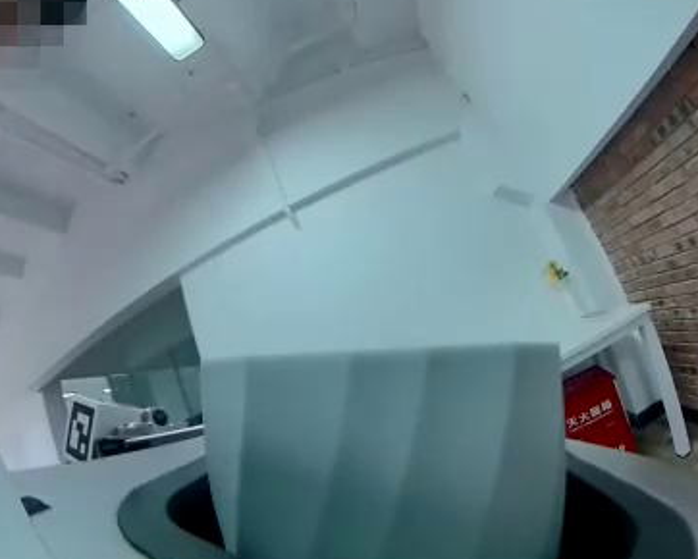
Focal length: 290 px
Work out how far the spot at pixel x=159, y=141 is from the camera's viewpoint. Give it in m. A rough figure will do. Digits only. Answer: 2.40
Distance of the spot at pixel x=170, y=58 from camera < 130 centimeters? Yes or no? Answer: No.
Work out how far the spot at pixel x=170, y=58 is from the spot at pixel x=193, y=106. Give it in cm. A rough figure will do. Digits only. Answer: 48
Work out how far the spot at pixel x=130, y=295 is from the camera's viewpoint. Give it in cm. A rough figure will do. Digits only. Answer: 222
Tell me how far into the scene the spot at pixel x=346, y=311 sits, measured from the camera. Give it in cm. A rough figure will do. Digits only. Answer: 171
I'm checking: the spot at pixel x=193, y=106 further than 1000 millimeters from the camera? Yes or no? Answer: Yes.
